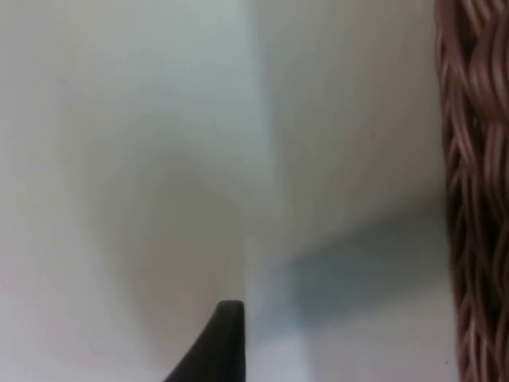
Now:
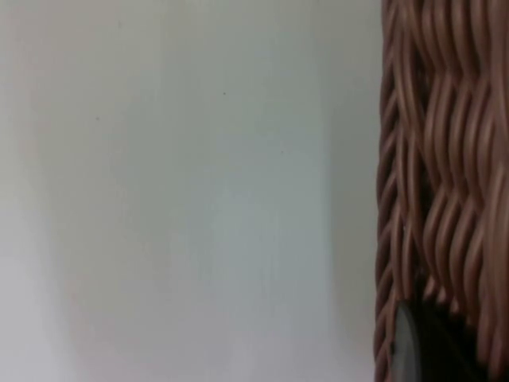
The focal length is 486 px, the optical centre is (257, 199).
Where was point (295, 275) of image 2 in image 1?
out of view
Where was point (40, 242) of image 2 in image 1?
out of view
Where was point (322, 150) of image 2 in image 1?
out of view
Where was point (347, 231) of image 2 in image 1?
out of view
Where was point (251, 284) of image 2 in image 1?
out of view
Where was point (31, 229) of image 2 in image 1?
out of view
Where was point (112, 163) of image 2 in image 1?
out of view
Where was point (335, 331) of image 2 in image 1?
out of view
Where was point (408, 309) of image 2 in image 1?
on the gripper
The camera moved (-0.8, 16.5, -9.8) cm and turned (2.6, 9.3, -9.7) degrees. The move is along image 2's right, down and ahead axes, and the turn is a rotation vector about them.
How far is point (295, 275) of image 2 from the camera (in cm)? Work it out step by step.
In image 1: out of view, so can't triangulate
Estimated depth ≈ 27.8 cm
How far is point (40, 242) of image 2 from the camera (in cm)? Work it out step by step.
In image 1: out of view, so can't triangulate
Estimated depth ≈ 21.9 cm
